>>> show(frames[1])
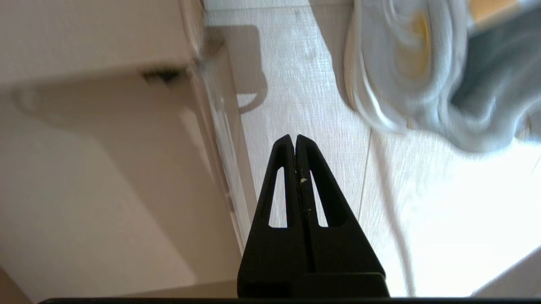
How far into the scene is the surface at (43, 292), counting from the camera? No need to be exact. 13 inches.
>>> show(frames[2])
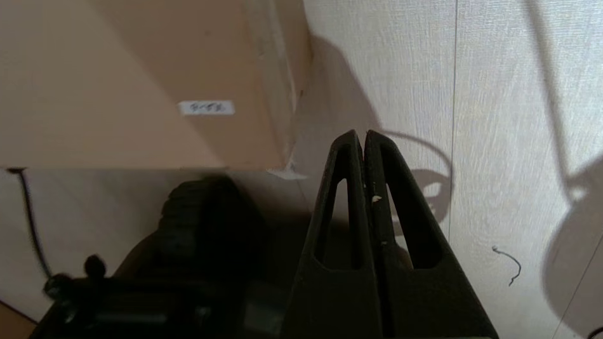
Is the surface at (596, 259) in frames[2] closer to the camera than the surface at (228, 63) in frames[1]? No.
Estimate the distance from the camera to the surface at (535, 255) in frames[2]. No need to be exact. 22 inches.
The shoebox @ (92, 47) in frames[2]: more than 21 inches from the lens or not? No.
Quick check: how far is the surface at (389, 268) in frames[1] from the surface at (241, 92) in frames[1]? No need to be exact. 12 inches.
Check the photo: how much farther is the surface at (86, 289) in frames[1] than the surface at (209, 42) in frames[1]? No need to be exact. 5 inches.
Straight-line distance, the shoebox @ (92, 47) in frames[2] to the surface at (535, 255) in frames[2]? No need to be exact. 22 inches.
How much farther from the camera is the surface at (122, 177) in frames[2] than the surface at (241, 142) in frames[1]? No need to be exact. 14 inches.
